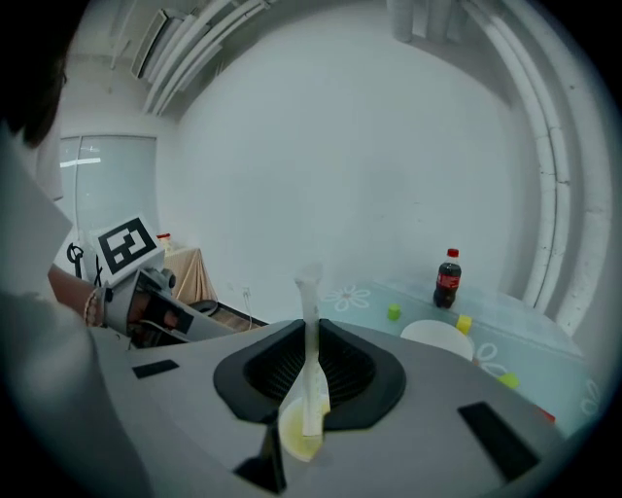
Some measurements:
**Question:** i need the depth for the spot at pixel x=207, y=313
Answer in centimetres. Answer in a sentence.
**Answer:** Seen from the camera, the spot at pixel x=207, y=313 lies at a depth of 132.4 cm.

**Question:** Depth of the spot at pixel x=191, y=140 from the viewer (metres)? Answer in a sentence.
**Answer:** In this image, the depth of the spot at pixel x=191, y=140 is roughly 1.101 m.

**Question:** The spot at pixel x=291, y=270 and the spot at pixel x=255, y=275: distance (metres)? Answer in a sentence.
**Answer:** The distance separating the spot at pixel x=291, y=270 and the spot at pixel x=255, y=275 is roughly 0.370 m.

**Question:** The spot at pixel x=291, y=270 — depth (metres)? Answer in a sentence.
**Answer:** The camera sees the spot at pixel x=291, y=270 at a depth of 0.944 m.

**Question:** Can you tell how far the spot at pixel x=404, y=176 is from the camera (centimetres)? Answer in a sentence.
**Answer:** The camera is separated from the spot at pixel x=404, y=176 by 54.7 cm.

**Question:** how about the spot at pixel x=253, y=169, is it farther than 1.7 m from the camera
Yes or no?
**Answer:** no

